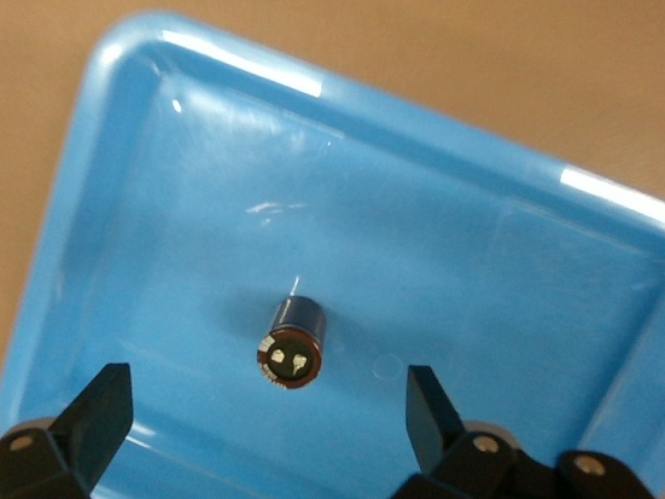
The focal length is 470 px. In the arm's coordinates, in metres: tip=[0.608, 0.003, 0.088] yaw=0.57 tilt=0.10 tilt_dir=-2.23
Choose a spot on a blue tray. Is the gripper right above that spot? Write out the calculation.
Blue tray: at (234, 173)
Spot straight below the gripper: (286, 336)
Gap right in the image ≈ -0.032 m
Gap up in the image ≈ 0.073 m
Image right, in the arm's axes = (cos(yaw), sin(yaw)) = (cos(0.57), sin(0.57)) = (0.842, 0.540)
Image up, in the arm's axes = (-sin(yaw), cos(yaw)) = (-0.540, 0.842)
Move = gap right × image right + gap up × image up = -0.032 × (0.842, 0.540) + 0.073 × (-0.540, 0.842) = (-0.066, 0.044) m
Target = tip + move = (0.608, 0.003) + (-0.066, 0.044) = (0.542, 0.047) m
Distance to move = √((-0.066)² + 0.044²) = 0.079 m
Lined up (within 0.02 m)? 0.079 ≥ 0.02, so no
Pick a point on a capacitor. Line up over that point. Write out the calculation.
Capacitor: at (290, 348)
Spot straight below the gripper: (286, 336)
Gap right in the image ≈ 0.002 m
Gap up in the image ≈ -0.006 m
Image right, in the arm's axes = (cos(yaw), sin(yaw)) = (cos(0.57), sin(0.57)) = (0.842, 0.540)
Image up, in the arm's axes = (-sin(yaw), cos(yaw)) = (-0.540, 0.842)
Move = gap right × image right + gap up × image up = 0.002 × (0.842, 0.540) + (-0.006) × (-0.540, 0.842) = (0.005, -0.004) m
Target = tip + move = (0.608, 0.003) + (0.005, -0.004) = (0.613, -0.001) m
Distance to move = √(0.005² + (-0.004)²) = 0.006 m
Lined up before moving (within 0.02 m)? 0.006 < 0.02, so yes
